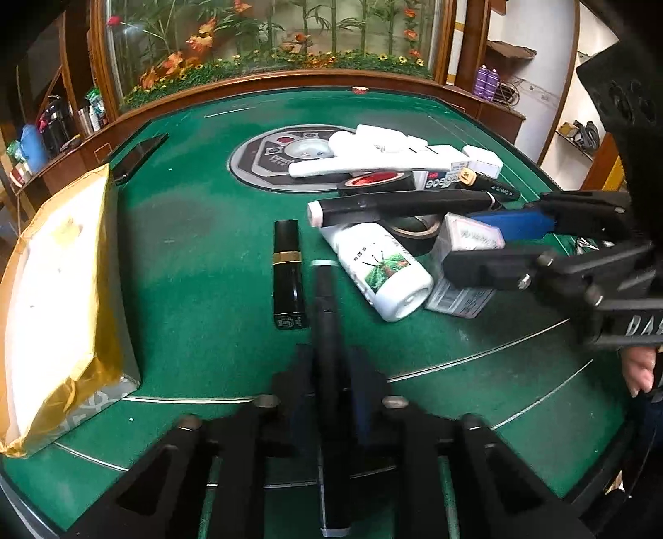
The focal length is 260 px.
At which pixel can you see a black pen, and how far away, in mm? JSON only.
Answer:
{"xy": [325, 299], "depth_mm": 134}

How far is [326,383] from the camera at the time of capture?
0.11m

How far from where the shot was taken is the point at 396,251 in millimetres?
128

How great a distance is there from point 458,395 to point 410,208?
4.41 inches

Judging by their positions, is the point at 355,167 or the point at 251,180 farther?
the point at 251,180

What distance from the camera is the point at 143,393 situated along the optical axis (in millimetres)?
108

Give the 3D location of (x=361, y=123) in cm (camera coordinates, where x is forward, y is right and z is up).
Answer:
(33.6, 5.3, 25.4)

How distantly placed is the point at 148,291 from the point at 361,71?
133.1 centimetres

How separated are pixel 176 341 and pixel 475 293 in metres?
0.17

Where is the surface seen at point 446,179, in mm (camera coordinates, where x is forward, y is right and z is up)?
(219, 119, 106)

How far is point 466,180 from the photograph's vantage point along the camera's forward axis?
0.546 ft

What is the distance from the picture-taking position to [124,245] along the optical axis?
0.18m

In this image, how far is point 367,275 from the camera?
12.8 centimetres

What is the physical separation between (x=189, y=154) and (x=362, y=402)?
361 mm

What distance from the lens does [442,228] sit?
12.6 centimetres

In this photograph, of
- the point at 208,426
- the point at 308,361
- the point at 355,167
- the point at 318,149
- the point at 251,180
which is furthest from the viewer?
the point at 318,149

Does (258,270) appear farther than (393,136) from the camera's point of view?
No

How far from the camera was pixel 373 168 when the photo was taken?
0.18 metres

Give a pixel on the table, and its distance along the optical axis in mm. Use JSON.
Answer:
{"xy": [187, 249], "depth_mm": 173}
